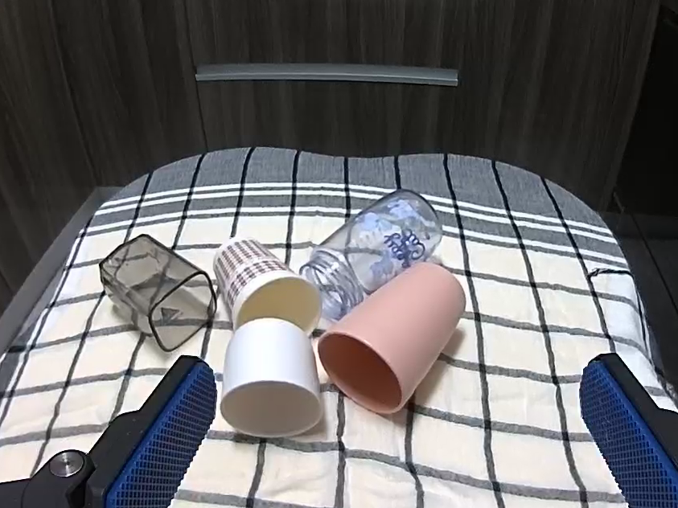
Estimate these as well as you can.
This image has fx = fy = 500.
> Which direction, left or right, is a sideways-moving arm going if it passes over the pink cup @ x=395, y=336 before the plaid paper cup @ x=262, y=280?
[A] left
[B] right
A
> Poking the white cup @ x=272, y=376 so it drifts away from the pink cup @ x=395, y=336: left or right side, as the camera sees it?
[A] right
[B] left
A
